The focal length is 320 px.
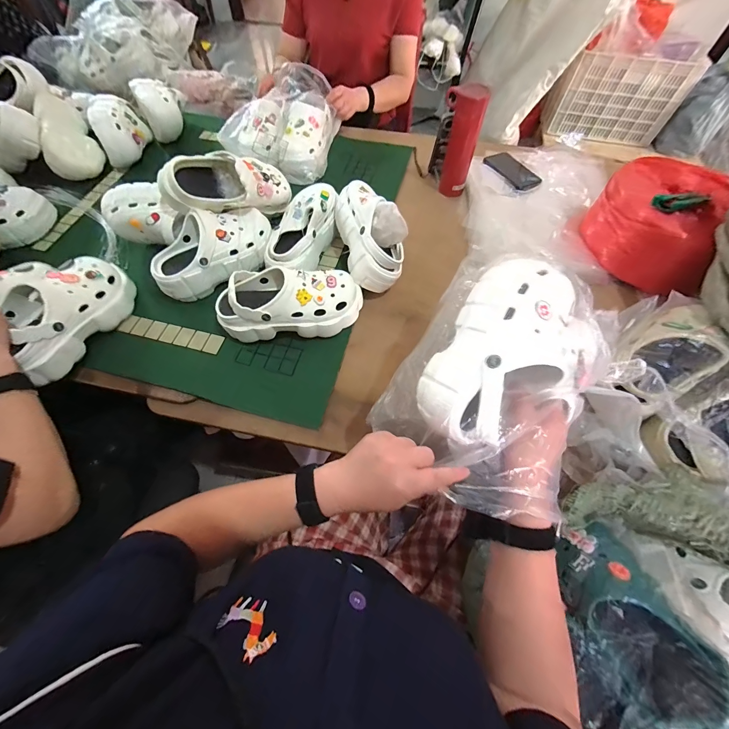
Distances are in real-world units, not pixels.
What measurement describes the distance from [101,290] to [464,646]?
0.733 meters

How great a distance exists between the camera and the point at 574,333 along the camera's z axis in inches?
15.95

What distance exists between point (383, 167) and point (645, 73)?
161.0 cm

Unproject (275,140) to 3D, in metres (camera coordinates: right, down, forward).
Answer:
(-0.222, -0.560, 0.798)

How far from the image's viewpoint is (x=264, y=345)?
61.0 cm

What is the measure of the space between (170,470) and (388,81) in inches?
49.01

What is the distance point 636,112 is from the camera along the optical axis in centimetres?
158.6

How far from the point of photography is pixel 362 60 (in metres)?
0.916

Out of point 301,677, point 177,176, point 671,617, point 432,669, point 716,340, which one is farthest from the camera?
point 177,176

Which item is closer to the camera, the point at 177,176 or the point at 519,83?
the point at 177,176

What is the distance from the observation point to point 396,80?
94.1cm

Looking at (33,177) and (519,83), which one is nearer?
(33,177)

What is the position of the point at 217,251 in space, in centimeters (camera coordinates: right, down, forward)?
(-28.0, -21.6, 61.0)

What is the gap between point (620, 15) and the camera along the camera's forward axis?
1.361m

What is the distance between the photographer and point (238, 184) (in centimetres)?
61.6

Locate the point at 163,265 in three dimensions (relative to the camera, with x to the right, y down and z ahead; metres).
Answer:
(-0.386, -0.190, 0.615)

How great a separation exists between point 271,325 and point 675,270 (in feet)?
2.546

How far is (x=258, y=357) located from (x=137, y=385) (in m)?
0.211

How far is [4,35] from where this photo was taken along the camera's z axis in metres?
1.151

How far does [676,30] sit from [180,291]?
2.392 meters

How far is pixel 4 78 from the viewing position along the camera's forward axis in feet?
2.523

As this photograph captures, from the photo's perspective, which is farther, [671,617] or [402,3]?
[402,3]

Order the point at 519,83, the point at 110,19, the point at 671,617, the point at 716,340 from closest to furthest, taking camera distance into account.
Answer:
the point at 671,617
the point at 716,340
the point at 110,19
the point at 519,83
